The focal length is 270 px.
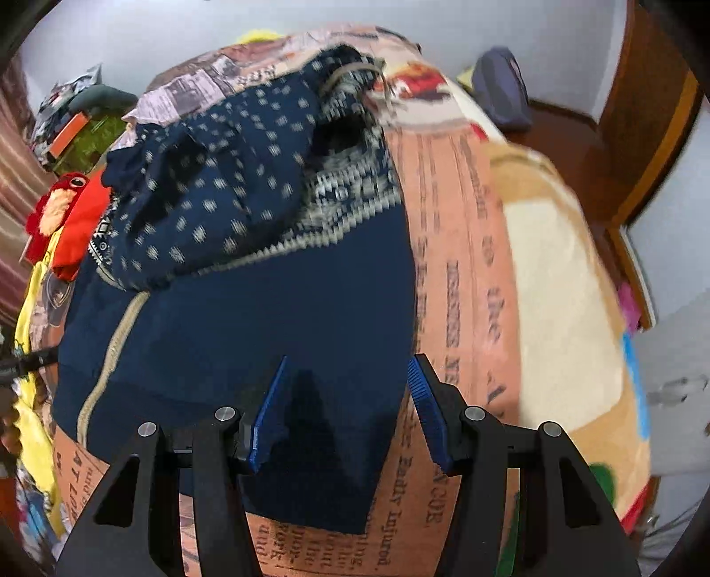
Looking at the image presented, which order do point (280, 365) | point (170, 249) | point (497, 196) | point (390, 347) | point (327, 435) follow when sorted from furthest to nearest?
1. point (497, 196)
2. point (170, 249)
3. point (390, 347)
4. point (327, 435)
5. point (280, 365)

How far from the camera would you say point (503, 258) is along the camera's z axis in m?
0.18

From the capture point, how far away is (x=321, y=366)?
0.15m

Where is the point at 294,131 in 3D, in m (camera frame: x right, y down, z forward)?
(-0.050, -0.159, 0.230)

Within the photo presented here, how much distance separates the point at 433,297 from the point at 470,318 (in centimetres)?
2.9

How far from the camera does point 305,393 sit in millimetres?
137

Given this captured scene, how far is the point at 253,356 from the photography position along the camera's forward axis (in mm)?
149

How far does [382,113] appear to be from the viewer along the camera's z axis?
31.0 cm

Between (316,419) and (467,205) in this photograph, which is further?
(467,205)

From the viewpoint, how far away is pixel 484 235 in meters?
0.19

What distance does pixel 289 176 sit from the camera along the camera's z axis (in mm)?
216

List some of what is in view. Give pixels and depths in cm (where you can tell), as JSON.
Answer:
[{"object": "wooden headboard", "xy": [639, 134]}, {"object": "printed newspaper-pattern cover", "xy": [461, 274], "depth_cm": 18.0}, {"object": "dark bag", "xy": [501, 88], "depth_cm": 86.4}]

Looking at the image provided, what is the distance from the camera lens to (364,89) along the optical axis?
25.5cm

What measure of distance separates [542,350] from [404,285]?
106mm

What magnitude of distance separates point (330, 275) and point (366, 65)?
0.30 m

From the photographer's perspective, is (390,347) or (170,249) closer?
(390,347)

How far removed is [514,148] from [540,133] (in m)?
1.34

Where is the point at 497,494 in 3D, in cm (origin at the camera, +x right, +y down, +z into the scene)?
(3.4, 4.5, 4.2)
